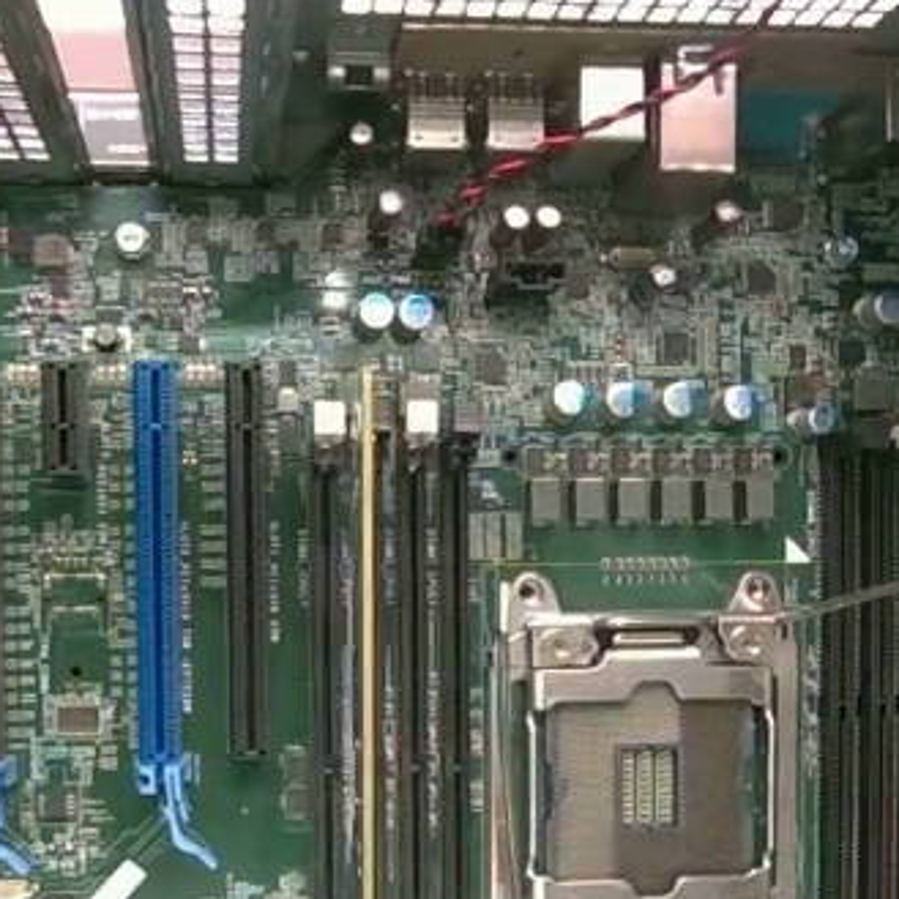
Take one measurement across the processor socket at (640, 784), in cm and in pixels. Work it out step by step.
True size ≈ 7.6 cm
Edges: (487, 786), (796, 782)
Size in pixels = sqrt((796 - 487)^2 + (786 - 782)^2) = 309 px
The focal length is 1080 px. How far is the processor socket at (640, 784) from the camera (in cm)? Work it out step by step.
Depth = focal length * true size / size in pixels = 1080 * 7.6 / 309 = 26.6 cm
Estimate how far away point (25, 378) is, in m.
0.246
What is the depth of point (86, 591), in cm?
24.9
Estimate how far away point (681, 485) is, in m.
0.253
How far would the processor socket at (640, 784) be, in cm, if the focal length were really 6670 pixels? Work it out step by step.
Depth = focal length * true size / size in pixels = 6670 * 7.6 / 309 = 164.1 cm
